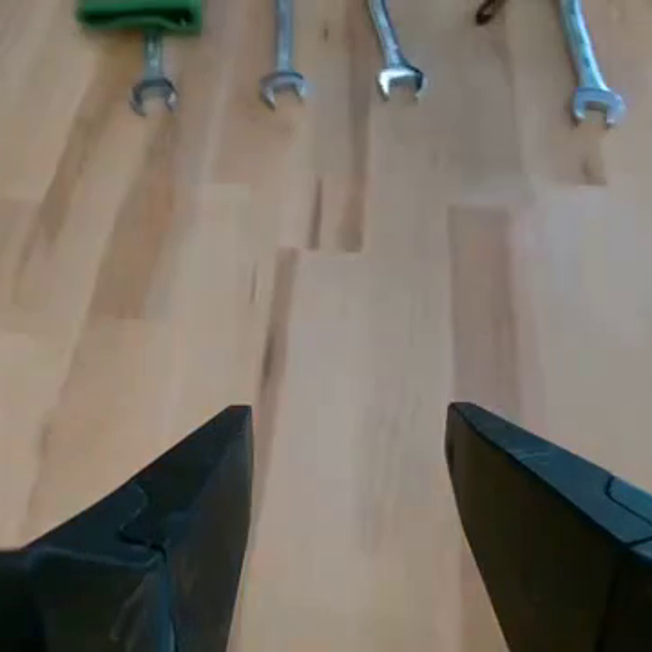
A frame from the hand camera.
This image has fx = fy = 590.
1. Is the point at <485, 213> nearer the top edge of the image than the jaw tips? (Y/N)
Y.
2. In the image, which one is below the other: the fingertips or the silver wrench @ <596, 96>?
The fingertips.
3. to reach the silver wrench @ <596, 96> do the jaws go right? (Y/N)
Y.
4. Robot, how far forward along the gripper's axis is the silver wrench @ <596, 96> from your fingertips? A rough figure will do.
11 inches.
